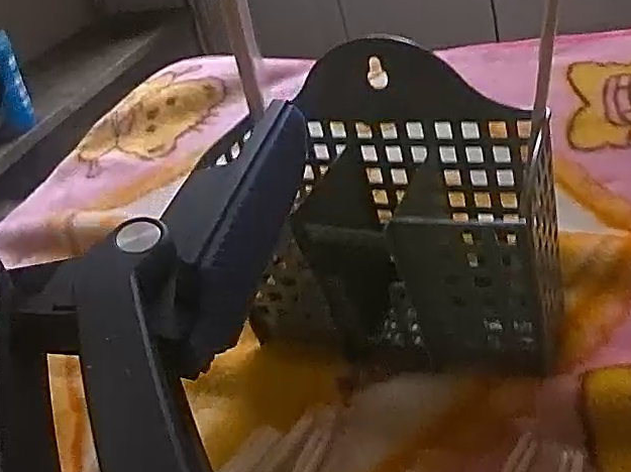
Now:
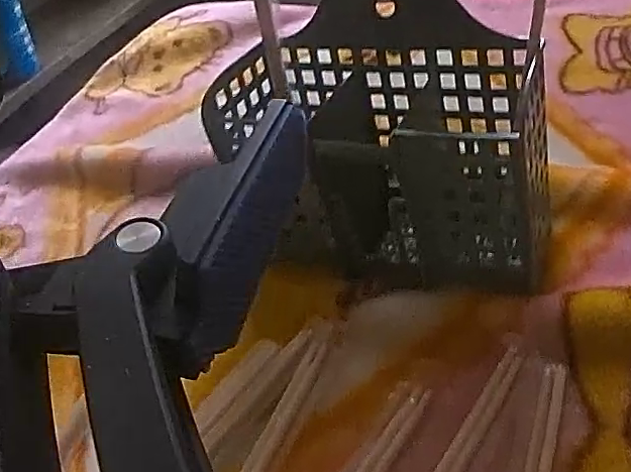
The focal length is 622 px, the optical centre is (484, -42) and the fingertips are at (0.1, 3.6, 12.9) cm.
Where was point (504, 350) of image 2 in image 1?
[518, 436]
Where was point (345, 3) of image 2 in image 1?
[336, 74]
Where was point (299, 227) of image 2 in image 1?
[296, 303]
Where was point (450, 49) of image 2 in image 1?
[449, 122]
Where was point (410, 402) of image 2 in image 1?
out of view
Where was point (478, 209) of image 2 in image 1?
[483, 294]
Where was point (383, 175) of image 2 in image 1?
[382, 255]
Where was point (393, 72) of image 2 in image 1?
[389, 145]
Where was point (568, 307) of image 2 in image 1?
[585, 387]
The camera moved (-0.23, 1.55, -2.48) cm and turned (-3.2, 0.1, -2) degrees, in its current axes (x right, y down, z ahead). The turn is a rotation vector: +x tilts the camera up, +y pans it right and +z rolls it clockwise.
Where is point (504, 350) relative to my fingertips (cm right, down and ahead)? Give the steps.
Match in image 1: (518, 436)
Lens distortion: too large to triangulate
Depth ≈ 25.8 cm
Right of the camera ≈ 1.0 cm
Down from the camera ≈ 19.1 cm
From the fingertips = (right, down, depth) - fingertips = (1.0, 19.1, 25.8) - (0.1, 3.6, 12.9) = (0.9, 15.5, 12.9) cm
Would the fingertips close on that exact spot? no
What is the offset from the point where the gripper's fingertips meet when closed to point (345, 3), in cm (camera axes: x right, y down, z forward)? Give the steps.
Match in image 1: (336, 74)
Lens distortion: too large to triangulate
Depth ≈ 34.7 cm
Right of the camera ≈ -7.9 cm
Down from the camera ≈ 2.6 cm
From the fingertips = (right, down, depth) - fingertips = (-7.9, 2.6, 34.7) - (0.1, 3.6, 12.9) = (-8.0, -1.0, 21.8) cm
Would the fingertips close on that exact spot? no
